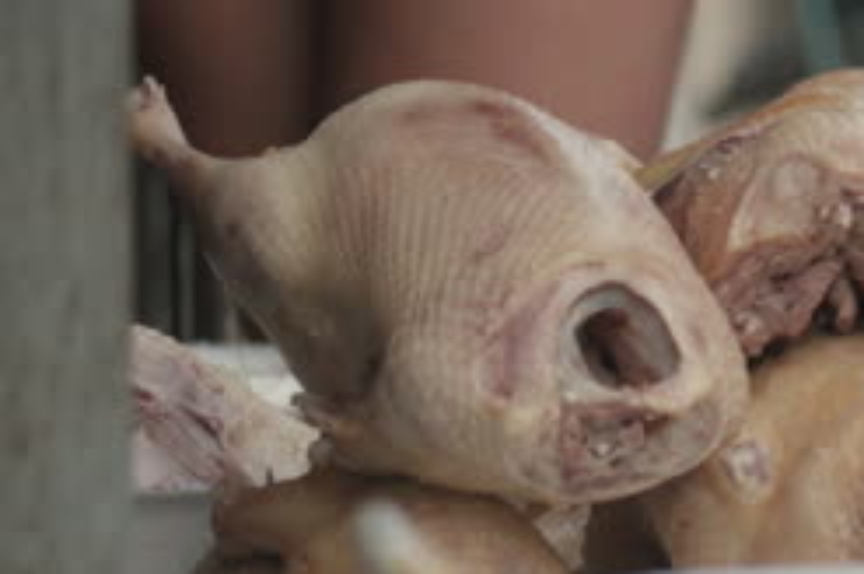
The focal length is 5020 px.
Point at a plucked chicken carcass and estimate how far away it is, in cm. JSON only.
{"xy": [466, 292], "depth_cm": 186.2}
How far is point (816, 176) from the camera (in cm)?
196.2
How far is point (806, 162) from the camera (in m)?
1.965
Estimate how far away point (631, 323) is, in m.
1.875
